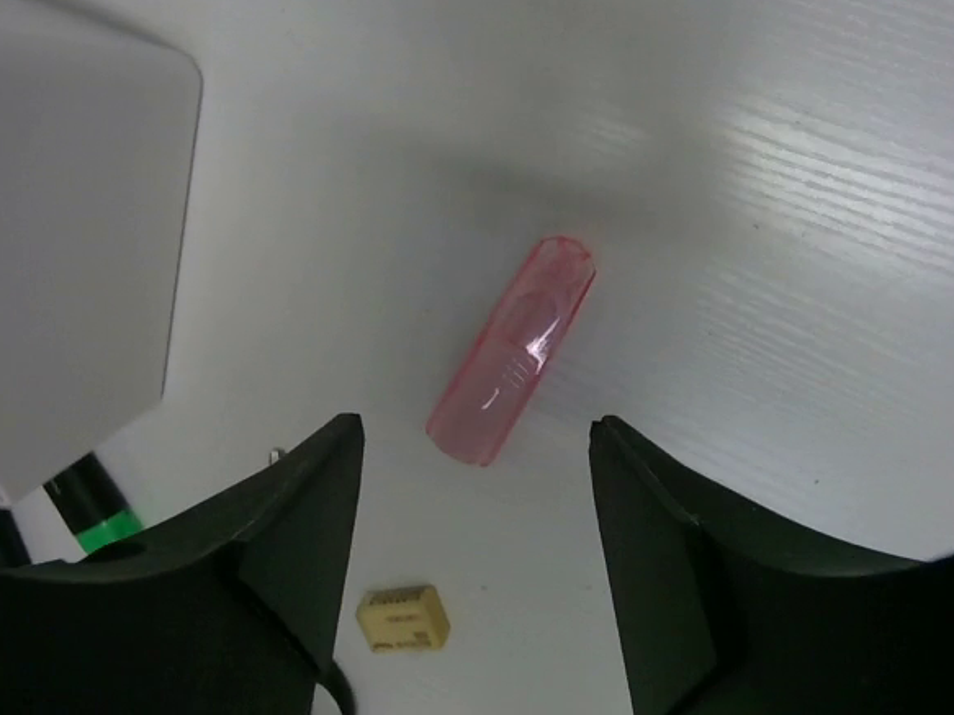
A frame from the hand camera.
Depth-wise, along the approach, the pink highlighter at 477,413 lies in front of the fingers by 0.038m.
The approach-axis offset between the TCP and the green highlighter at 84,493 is 0.049m.
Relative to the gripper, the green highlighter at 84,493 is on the left.
